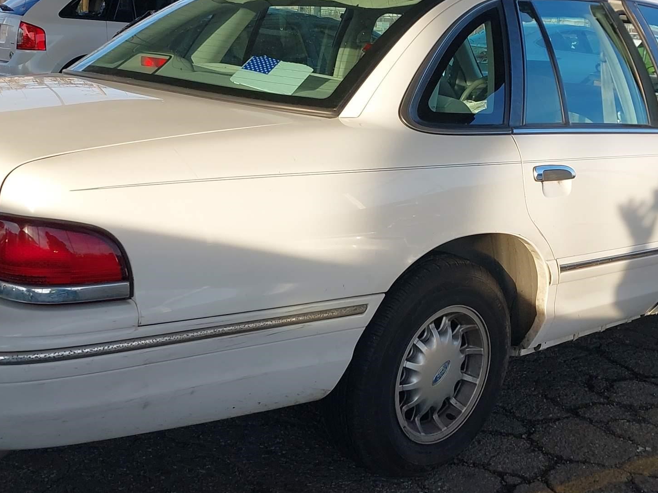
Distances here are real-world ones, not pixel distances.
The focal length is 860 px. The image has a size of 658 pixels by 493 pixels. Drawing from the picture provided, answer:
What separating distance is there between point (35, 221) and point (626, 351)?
319 centimetres

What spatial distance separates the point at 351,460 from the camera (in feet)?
9.22

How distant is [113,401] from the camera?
6.70ft

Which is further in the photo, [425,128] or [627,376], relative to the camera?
[627,376]

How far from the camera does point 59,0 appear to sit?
9795 millimetres

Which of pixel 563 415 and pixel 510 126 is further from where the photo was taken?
pixel 563 415

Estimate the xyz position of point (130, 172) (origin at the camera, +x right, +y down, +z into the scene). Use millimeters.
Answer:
(-462, -172, 2001)

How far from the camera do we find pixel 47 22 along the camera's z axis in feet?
31.6

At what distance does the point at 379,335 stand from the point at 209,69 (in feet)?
3.79

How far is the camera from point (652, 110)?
3.45 meters

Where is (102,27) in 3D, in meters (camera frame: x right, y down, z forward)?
(-2.64, -2.56, 10.02)

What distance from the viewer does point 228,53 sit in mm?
3085

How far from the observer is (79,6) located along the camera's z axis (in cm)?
996

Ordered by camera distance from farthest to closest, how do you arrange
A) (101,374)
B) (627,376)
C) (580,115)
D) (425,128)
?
1. (627,376)
2. (580,115)
3. (425,128)
4. (101,374)

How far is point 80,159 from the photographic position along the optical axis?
1984 mm

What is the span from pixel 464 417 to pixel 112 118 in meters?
1.53

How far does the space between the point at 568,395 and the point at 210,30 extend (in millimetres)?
2112

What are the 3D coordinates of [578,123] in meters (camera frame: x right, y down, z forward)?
(0.92, -0.45, 3.12)

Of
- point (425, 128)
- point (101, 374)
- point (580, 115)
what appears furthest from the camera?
point (580, 115)

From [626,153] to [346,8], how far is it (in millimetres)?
1184

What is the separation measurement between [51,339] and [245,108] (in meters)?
0.99

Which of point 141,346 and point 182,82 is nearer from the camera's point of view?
point 141,346

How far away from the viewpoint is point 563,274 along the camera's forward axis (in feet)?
9.96
